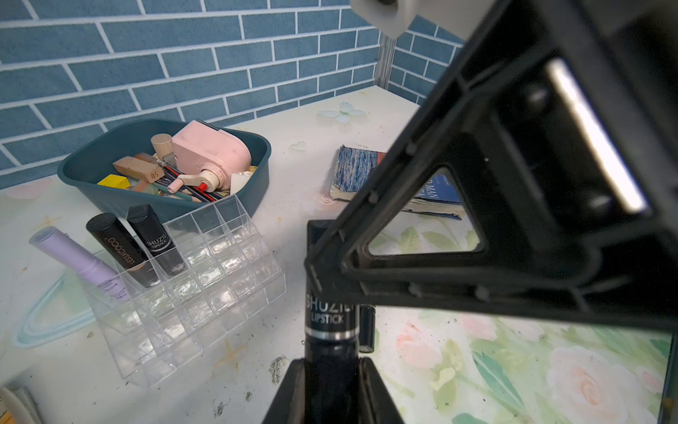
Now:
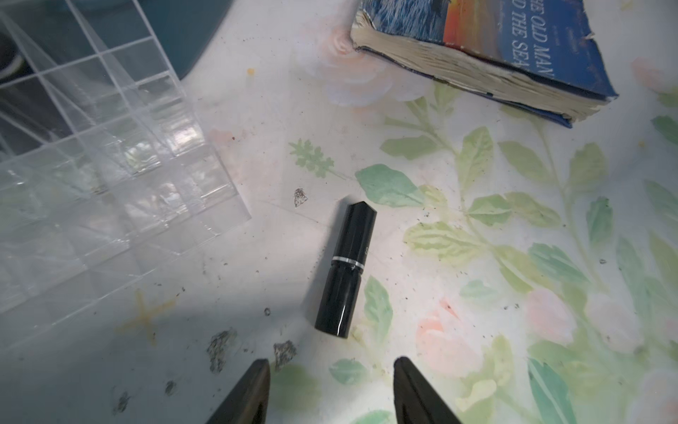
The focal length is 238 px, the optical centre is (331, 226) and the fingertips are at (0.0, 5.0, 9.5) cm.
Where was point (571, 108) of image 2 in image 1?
[454, 210]
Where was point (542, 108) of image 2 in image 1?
[440, 212]
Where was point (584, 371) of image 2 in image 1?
[510, 355]
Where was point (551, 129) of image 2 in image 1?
[450, 222]
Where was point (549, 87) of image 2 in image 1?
[437, 203]
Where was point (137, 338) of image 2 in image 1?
[227, 368]
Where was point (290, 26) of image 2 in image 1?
[298, 194]
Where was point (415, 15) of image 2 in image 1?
[361, 181]
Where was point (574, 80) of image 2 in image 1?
[448, 198]
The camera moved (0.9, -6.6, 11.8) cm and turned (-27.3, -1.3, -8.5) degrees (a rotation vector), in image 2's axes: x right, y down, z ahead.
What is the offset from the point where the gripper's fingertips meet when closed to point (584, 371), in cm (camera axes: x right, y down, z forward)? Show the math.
In image 1: (510, 355)
Lens distortion: small
Corrected for the turn = (510, 355) rotated by (27.3, 1.3, 8.5) degrees = (482, 253)
Shift in y = 253 - 371 = -118 px
Pixels from centre = 253 - 226 = 27 px
Depth = (focal length * move down - pixels from centre * move ahead) / shift = (238 * (-6.6) - 27 * 11.8) / (-118) = (-1570.8 - 318.6) / (-118) = -1889.4 / (-118) = 16.0 cm
Right of the camera ≈ 17.2 cm
Down from the camera ≈ 9.1 cm
Offset = (right, down, depth) - fingertips = (17.2, 9.1, 16.0) - (0.0, 5.0, 9.5) = (17.2, 4.1, 6.5) cm
Between the fingers? no
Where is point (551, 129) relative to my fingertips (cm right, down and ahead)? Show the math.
In image 1: (450, 222)
Lens distortion: small
Corrected for the turn = (450, 222) rotated by (27.3, 1.3, 8.5) degrees = (479, 120)
Shift in x = 479 - 551 = -72 px
Pixels from centre = 479 - 331 = 148 px
Depth = (focal length * move right - pixels from centre * move ahead) / shift = (238 * 0.9 - 148 * 11.8) / (-72) = (214.2 - 1746.4) / (-72) = -1532.2 / (-72) = 21.3 cm
Right of the camera ≈ 19.8 cm
Down from the camera ≈ -8.2 cm
Offset = (right, down, depth) - fingertips = (19.8, -8.2, 21.3) - (0.0, 5.0, 9.5) = (19.8, -13.2, 11.8) cm
Between the fingers? no
